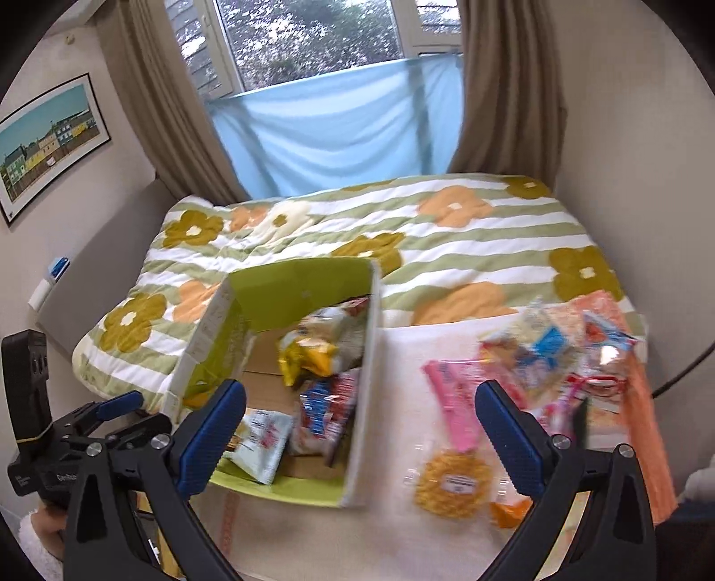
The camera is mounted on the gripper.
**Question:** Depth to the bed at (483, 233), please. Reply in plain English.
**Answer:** The bed at (483, 233) appears at a camera distance of 78.9 centimeters.

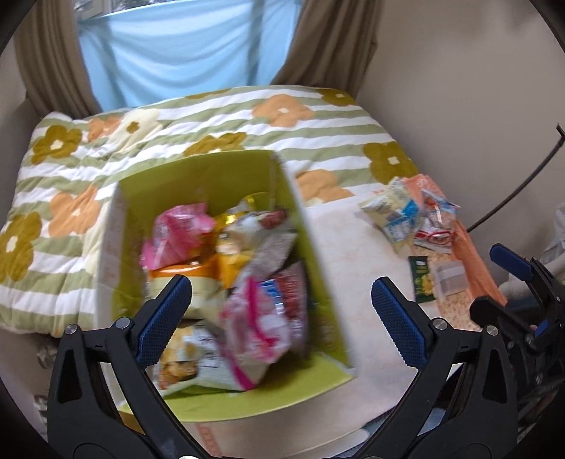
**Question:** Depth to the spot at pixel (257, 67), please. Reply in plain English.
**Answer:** The spot at pixel (257, 67) appears at a camera distance of 110.2 centimeters.

